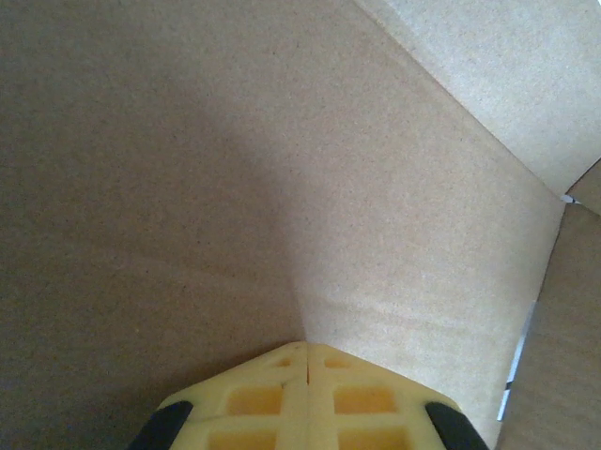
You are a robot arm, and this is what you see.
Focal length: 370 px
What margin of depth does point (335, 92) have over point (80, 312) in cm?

2.4 cm.

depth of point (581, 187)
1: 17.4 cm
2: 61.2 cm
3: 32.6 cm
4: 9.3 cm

1

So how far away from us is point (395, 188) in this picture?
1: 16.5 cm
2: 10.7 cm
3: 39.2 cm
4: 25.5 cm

2

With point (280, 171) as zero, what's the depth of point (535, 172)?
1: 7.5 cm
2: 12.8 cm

1

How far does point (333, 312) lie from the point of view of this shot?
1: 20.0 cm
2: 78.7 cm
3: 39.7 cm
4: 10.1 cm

4

